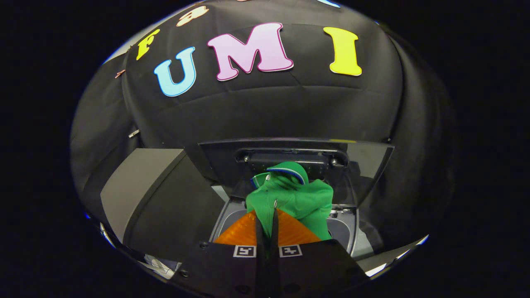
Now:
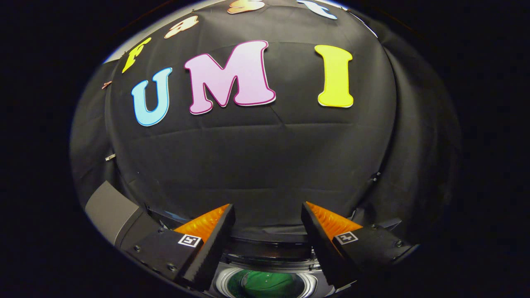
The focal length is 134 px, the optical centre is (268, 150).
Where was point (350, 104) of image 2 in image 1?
[359, 73]
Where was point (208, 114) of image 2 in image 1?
[234, 79]
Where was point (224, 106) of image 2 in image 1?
[249, 72]
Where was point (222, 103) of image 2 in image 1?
[247, 70]
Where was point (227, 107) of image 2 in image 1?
[251, 73]
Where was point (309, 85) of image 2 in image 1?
[322, 57]
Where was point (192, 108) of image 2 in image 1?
[219, 76]
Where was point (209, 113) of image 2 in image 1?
[235, 79]
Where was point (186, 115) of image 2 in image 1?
[213, 82]
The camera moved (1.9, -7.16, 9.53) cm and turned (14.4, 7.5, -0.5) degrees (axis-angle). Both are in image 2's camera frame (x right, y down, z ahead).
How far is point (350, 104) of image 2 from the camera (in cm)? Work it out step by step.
Match in image 1: (359, 73)
Lens distortion: too large to triangulate
Depth by eye ≈ 45.7 cm
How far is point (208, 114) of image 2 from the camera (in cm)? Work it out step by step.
Match in image 1: (234, 79)
Lens distortion: too large to triangulate
Depth by eye ≈ 48.6 cm
